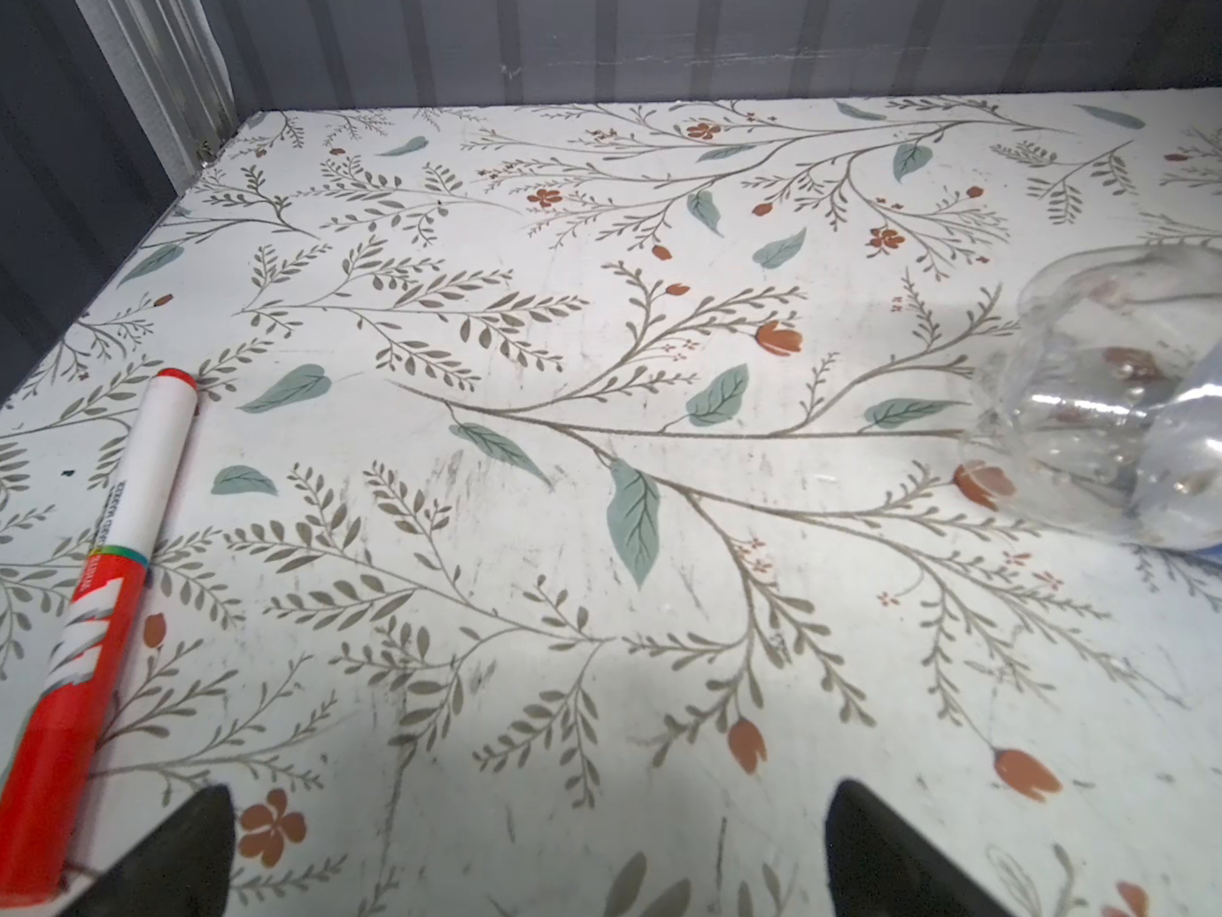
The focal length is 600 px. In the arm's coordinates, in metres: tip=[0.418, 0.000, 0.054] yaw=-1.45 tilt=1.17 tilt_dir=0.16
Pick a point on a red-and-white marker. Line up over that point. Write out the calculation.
Red-and-white marker: at (90, 626)
Where the gripper would land: (539, 870)
Gap right in the image ≈ -0.111 m
Gap up in the image ≈ 0.051 m
Image right, in the arm's axes = (cos(yaw), sin(yaw)) = (cos(-1.45), sin(-1.45)) = (0.121, -0.993)
Image up, in the arm's axes = (-sin(yaw), cos(yaw)) = (0.993, 0.121)
Move = gap right · image right + gap up · image up = -0.111 · (0.121, -0.993) + 0.051 · (0.993, 0.121) = (0.037, 0.116) m
New position = tip + move = (0.418, 0.000) + (0.037, 0.116) = (0.455, 0.116) m
Distance to move = √(0.037² + 0.116²) = 0.122 m
Lined up to begin with (within 0.02 m)? 0.122 ≥ 0.02, so no
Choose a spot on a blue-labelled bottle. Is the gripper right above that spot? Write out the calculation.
Blue-labelled bottle: at (1193, 425)
Where the gripper would land: (539, 870)
Gap right in the image ≈ 0.146 m
Gap up in the image ≈ 0.068 m
Image right, in the arm's axes = (cos(yaw), sin(yaw)) = (cos(-1.45), sin(-1.45)) = (0.121, -0.993)
Image up, in the arm's axes = (-sin(yaw), cos(yaw)) = (0.993, 0.121)
Move = gap right · image right + gap up · image up = 0.146 · (0.121, -0.993) + 0.068 · (0.993, 0.121) = (0.085, -0.137) m
New position = tip + move = (0.418, 0.000) + (0.085, -0.137) = (0.503, -0.137) m
Distance to move = √(0.085² + (-0.137)²) = 0.161 m
Lined up (within 0.02 m)? 0.161 ≥ 0.02, so no
